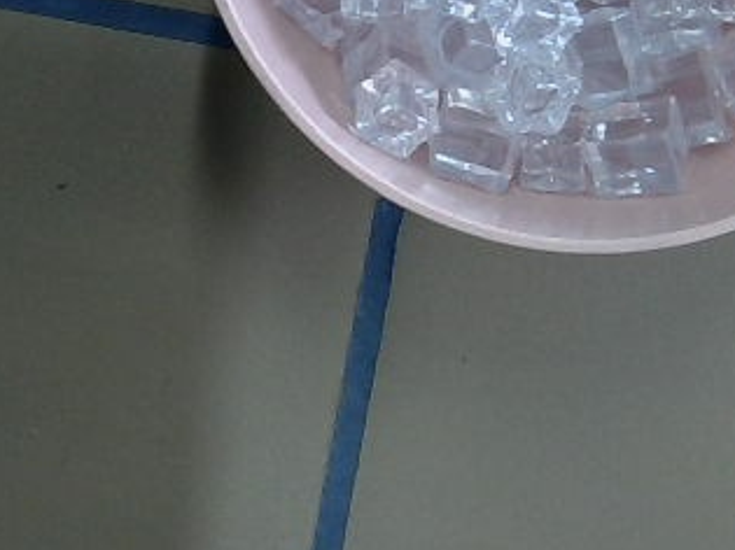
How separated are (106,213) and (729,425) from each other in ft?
0.74

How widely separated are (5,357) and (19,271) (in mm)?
30

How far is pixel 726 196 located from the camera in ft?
0.94

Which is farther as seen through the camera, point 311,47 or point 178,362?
point 178,362

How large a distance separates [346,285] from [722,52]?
142 millimetres

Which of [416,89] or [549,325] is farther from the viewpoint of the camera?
[549,325]

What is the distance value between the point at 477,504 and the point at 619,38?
0.17m

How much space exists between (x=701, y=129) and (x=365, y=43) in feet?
0.33

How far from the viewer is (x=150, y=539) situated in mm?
377

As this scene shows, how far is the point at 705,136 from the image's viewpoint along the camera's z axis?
31.1 cm

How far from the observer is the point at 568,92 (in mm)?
304

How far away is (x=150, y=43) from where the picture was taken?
14.12 inches

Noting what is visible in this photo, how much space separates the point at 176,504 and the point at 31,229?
0.351 ft

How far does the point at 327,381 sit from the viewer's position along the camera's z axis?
0.37 m

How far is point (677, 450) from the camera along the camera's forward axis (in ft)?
1.24

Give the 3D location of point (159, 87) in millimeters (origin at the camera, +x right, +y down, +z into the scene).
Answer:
(-71, -64, 360)

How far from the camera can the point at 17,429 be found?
37.1 cm

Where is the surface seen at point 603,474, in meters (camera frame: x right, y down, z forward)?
(0.081, 0.068, 0.379)

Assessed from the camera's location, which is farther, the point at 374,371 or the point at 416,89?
the point at 374,371

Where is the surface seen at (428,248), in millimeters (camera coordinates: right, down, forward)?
(21, -9, 369)

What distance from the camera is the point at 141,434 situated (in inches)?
14.67
